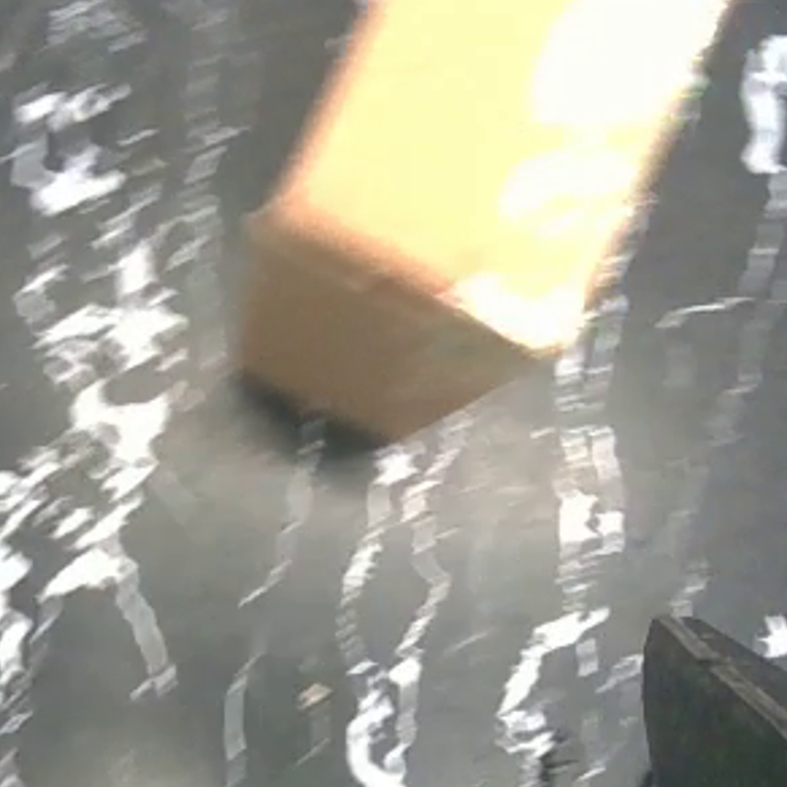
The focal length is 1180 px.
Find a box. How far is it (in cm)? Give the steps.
Location: (436, 231)
Edge pixels: (354, 32), (650, 174)
Apparent size = sqrt((650 - 354)^2 + (174 - 32)^2) = 328 px
Real size: about 6.2 cm
Distance from the camera = focal length * real size / apparent size = 1180 * 6.2 / 328 = 22.3 cm
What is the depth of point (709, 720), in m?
0.120
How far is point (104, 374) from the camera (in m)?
0.393
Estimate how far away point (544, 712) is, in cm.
40.4
